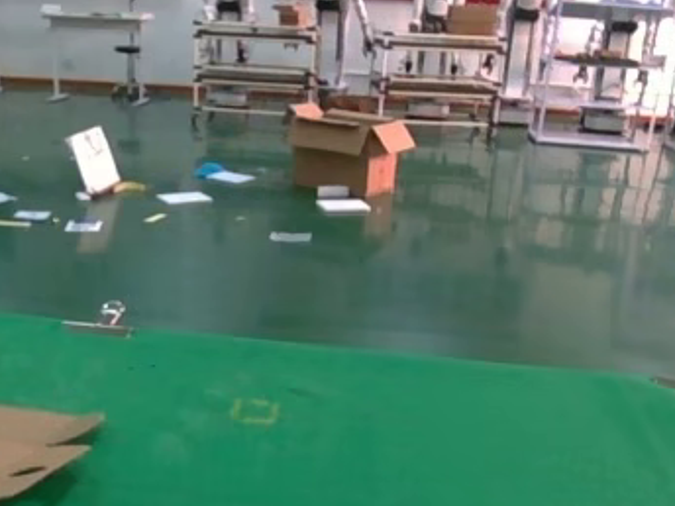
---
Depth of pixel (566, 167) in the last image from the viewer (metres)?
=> approx. 5.41m
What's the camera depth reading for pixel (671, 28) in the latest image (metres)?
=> approx. 5.77m
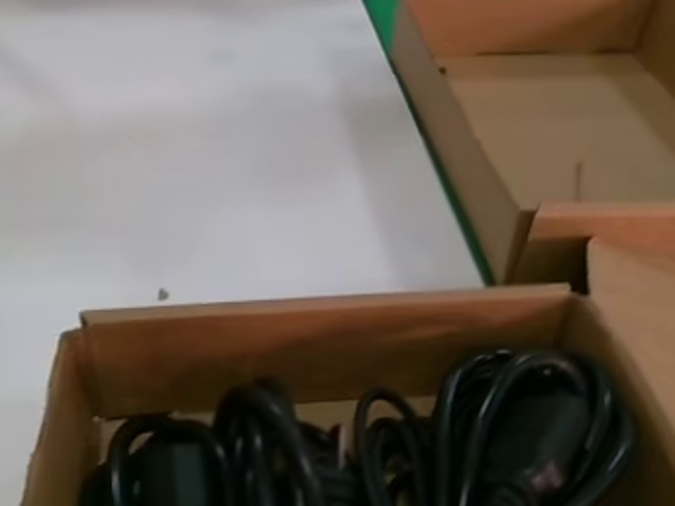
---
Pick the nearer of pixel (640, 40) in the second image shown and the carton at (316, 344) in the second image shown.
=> the carton at (316, 344) in the second image shown
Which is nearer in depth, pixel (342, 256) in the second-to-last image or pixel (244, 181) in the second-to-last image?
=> pixel (342, 256) in the second-to-last image
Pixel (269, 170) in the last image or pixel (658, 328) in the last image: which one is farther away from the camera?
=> pixel (269, 170) in the last image
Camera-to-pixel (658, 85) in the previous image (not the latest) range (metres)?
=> approx. 5.96m
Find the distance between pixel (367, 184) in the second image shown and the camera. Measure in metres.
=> approx. 0.42m
